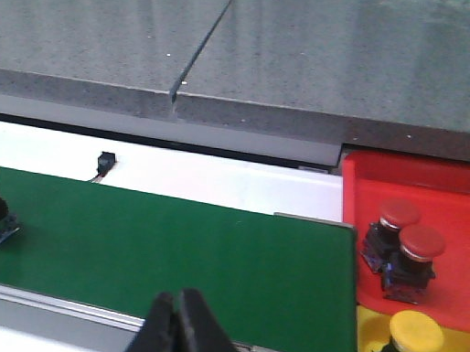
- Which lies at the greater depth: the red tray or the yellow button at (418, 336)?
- The red tray.
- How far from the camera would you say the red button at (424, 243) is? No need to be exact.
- Roughly 16 inches.
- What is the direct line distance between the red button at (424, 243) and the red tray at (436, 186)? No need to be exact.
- About 8 inches apart.
